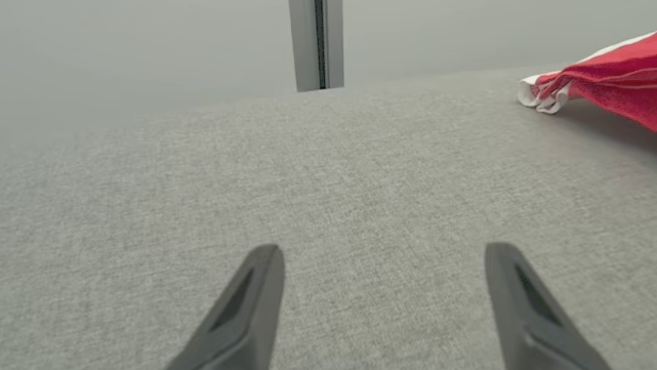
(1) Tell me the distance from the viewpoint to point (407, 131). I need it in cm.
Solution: 26.9 cm
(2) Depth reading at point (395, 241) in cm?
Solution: 18.4 cm
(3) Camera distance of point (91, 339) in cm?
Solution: 15.4 cm
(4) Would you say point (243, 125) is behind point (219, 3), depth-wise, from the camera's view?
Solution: No
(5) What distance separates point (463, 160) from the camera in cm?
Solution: 23.4 cm
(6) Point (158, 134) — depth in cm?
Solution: 29.1 cm
